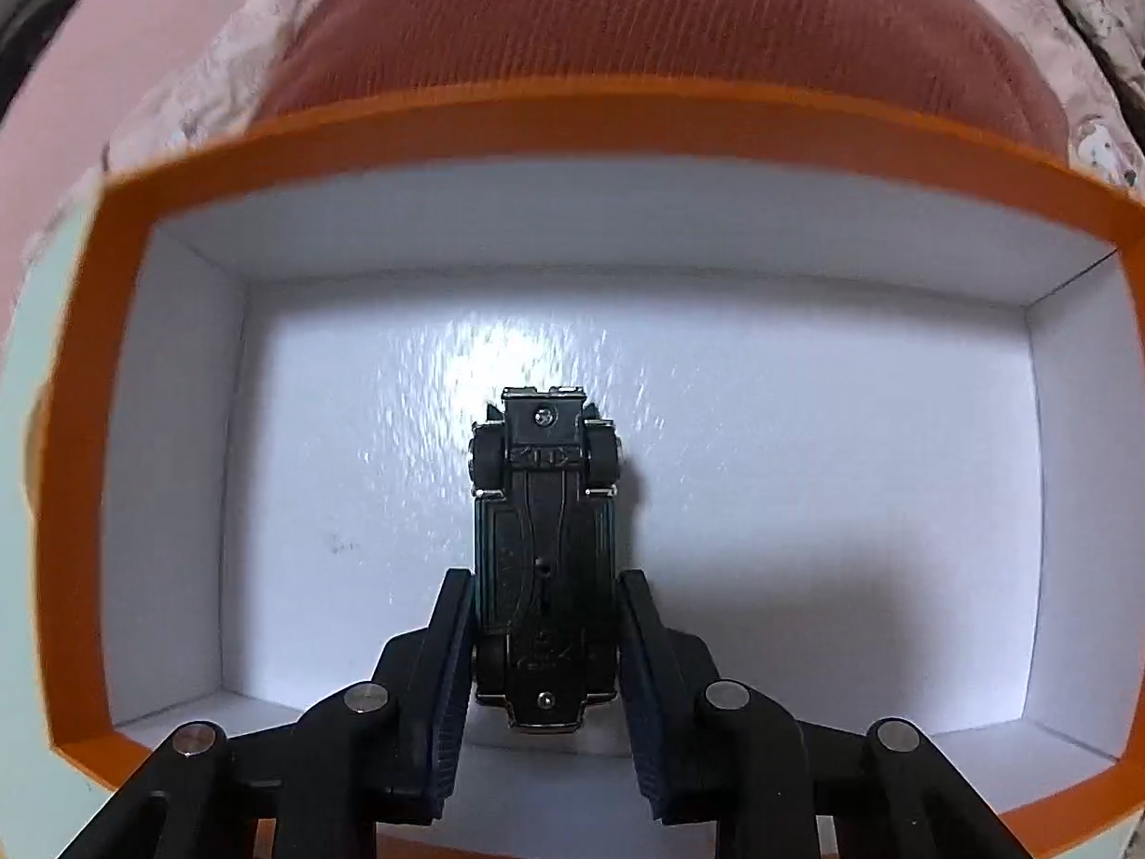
Prompt: What 3D move in camera directions (left/right, up/down, forward/back) takes the orange box at (x=75, y=471) to the position of the toy car at (x=544, y=554)? (Unit: cm)
Response: right by 10.1, then down by 1.7, then forward by 2.3

Prompt: With fingers that open to 6 centimeters, is the toy car at (x=544, y=554) narrow enough for the gripper to close around it?
Response: yes

